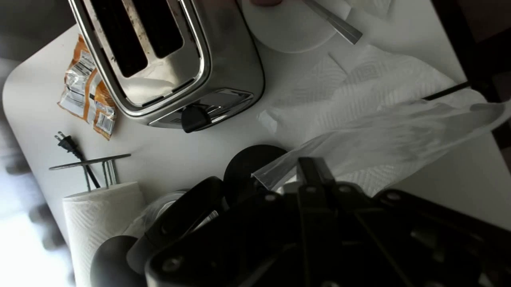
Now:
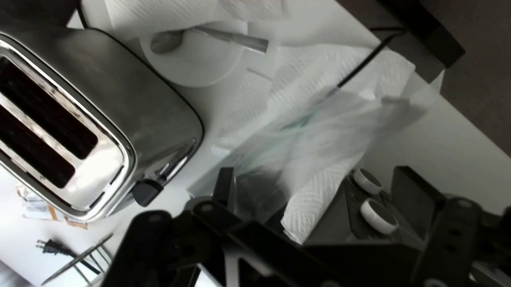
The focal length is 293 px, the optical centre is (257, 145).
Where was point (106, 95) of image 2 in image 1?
[206, 10]
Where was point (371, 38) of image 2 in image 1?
[460, 73]
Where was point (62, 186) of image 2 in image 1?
[127, 75]
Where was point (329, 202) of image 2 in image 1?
hidden
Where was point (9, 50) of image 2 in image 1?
out of view
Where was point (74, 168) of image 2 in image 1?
[147, 62]
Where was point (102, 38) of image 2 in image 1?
out of view
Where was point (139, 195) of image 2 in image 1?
[186, 119]
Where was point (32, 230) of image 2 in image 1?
[59, 121]
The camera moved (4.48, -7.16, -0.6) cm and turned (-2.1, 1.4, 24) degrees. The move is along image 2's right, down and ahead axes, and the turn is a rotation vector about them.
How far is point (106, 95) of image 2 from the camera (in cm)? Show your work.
In image 1: (206, 10)
Lens distortion: small
Corrected for the turn = (206, 10) rotated by (2.1, -1.4, -24) degrees = (144, 31)
Disparity in y = 31 - 95 = -64 px
Pixels from centre = 31 - 145 = -114 px
Depth = (focal length * move down - pixels from centre * move ahead) / disparity = (293 * (-7.16) - (-114) * (-0.6)) / (-64) = (-2097.88 - 68.4) / (-64) = -2166.28 / (-64) = 33.8 cm
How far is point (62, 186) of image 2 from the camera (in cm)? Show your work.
In image 1: (127, 75)
Lens distortion: small
Corrected for the turn = (127, 75) rotated by (2.1, -1.4, -24) degrees = (98, 125)
Disparity in y = 125 - 186 = -61 px
Pixels from centre = 125 - 145 = -20 px
Depth = (focal length * move down - pixels from centre * move ahead) / disparity = (293 * (-7.16) - (-20) * (-0.6)) / (-61) = (-2097.88 - 12) / (-61) = -2109.88 / (-61) = 34.6 cm
